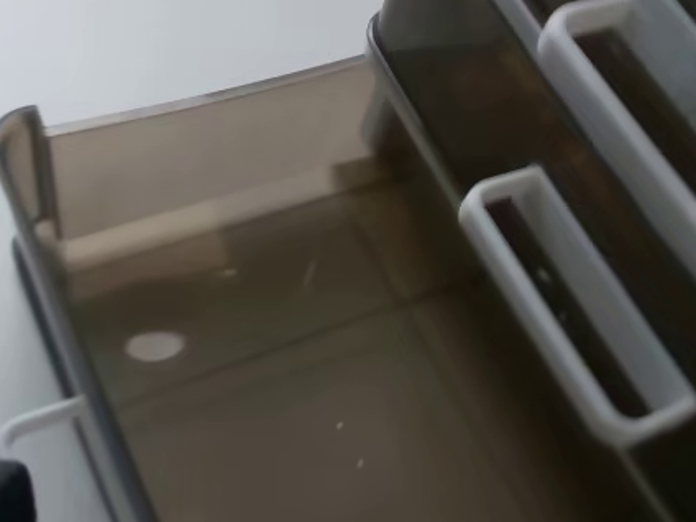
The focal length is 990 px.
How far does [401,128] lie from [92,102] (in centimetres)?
15.6

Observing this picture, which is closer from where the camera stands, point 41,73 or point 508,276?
point 508,276

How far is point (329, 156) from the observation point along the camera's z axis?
49.6cm

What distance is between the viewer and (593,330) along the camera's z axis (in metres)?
0.334

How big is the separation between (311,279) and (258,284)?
0.026 meters

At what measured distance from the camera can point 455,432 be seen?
1.486ft

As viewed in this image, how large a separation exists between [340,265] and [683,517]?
204 mm

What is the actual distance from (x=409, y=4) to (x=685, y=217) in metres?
0.179

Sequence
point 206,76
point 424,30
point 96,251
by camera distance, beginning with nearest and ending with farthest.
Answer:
point 424,30 → point 96,251 → point 206,76

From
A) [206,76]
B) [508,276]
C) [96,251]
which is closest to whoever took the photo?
[508,276]

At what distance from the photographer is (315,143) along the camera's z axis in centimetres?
48.0

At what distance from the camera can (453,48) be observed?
0.378 metres

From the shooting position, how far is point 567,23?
0.282 m

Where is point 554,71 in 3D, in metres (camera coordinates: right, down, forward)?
(0.061, -0.056, 0.290)

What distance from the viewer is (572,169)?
0.335 m

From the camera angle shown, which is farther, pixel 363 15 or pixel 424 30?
pixel 363 15

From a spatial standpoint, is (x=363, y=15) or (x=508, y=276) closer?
(x=508, y=276)

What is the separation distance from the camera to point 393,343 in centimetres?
46.9

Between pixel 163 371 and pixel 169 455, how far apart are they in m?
0.038

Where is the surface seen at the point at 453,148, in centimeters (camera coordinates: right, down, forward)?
(4.3, -4.5, 39.5)

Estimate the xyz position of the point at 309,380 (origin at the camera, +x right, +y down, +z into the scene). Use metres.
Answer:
(-0.018, 0.054, 0.451)

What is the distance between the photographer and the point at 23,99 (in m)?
0.494

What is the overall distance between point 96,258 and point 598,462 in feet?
0.816
